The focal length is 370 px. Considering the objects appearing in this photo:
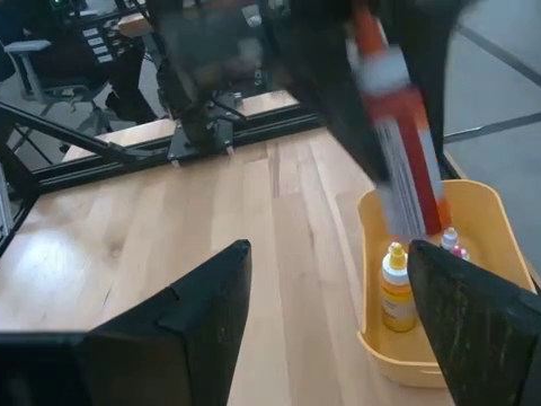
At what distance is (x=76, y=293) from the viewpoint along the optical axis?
528mm

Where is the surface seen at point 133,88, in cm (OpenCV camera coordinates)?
(-82.0, -68.8, 223.4)

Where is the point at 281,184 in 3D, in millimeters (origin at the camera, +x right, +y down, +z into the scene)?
(18, -30, 598)

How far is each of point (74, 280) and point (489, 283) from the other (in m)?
0.59

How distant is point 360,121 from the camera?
0.18 m

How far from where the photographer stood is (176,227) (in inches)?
22.91

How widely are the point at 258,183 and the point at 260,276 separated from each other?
7.64 inches

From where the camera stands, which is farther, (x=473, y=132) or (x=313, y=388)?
(x=473, y=132)

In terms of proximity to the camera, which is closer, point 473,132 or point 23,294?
point 23,294

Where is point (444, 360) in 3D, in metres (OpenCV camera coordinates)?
(0.040, 0.036, 0.082)

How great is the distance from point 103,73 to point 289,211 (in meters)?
1.97

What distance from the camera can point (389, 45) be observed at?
178mm

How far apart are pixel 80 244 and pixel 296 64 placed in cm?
55.7

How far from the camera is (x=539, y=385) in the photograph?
0.05m

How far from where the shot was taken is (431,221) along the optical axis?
0.635 ft

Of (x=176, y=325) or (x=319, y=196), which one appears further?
(x=319, y=196)

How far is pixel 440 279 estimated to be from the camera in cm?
8.2

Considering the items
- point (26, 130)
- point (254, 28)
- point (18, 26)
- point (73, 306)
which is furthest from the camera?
point (18, 26)

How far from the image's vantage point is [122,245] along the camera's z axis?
1.908 ft

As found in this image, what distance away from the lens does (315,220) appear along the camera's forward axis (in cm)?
51.8

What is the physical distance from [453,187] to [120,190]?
0.57 m

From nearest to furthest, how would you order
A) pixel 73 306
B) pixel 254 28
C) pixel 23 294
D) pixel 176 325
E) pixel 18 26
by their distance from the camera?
pixel 176 325, pixel 254 28, pixel 73 306, pixel 23 294, pixel 18 26

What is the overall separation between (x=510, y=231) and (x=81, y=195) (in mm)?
706
